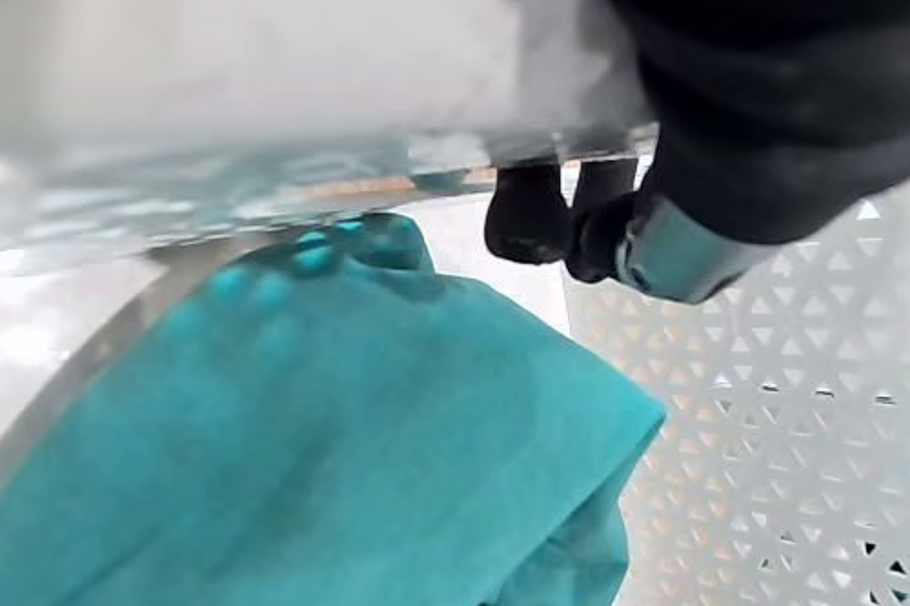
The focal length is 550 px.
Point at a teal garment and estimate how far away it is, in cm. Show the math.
Location: (273, 461)
Edge pixels: (11, 426), (659, 426)
Span in the image = 659 - 11 = 648 px
Physical span ≈ 16.5 cm
Depth = focal length × physical span / span in the image = 550 × 16.5 / 648 = 14.0 cm
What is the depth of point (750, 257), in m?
0.077
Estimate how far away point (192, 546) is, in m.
0.118
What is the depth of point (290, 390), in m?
0.133
